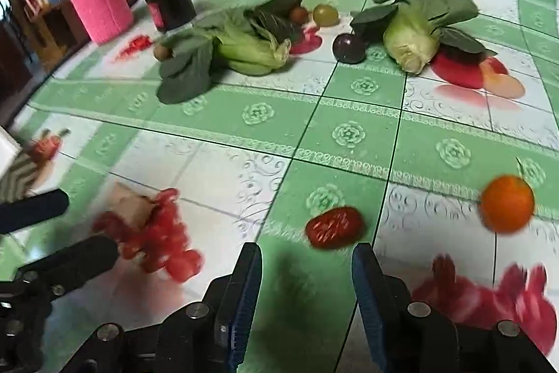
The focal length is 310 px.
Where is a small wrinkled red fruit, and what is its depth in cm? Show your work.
Position in the image: (333, 227)
Edge pixels: (306, 238), (364, 219)
Size in the image = √((364 - 306)² + (238 - 219)²) = 61 px
Physical size ≈ 2.9 cm
Depth = focal length × physical size / size in the image = 310 × 2.9 / 61 = 14.7 cm
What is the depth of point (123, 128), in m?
0.231
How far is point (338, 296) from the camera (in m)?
0.136
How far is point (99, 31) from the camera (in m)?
0.350
